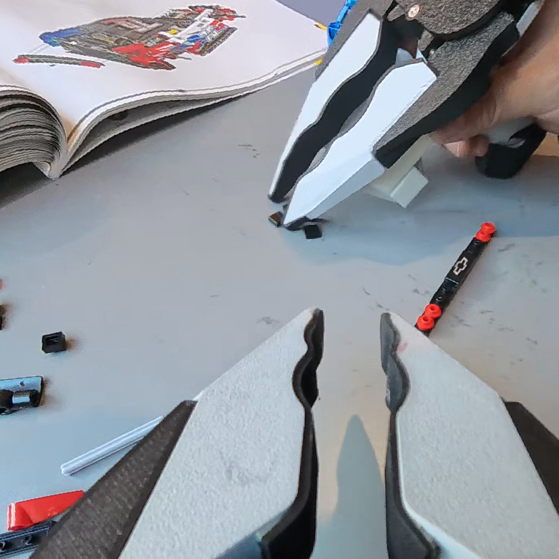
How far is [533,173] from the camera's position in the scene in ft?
0.929

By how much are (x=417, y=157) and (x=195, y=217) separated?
126mm

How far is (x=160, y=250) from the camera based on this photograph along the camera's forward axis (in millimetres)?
254

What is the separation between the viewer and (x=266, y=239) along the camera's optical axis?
0.838 feet

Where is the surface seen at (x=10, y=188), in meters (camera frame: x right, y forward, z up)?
(-0.146, 0.293, 0.045)

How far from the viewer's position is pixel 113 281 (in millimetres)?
240

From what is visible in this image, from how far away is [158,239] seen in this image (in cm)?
25.9

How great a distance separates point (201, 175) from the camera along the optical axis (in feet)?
0.971

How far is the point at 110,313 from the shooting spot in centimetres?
22.6

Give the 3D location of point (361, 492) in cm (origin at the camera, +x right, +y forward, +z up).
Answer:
(3.2, 15.7, -8.3)

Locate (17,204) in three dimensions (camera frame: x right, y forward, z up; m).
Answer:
(-0.138, 0.283, 0.036)

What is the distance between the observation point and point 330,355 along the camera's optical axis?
20.1 centimetres

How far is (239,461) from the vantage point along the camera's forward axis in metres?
0.078

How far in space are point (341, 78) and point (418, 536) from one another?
22.9cm
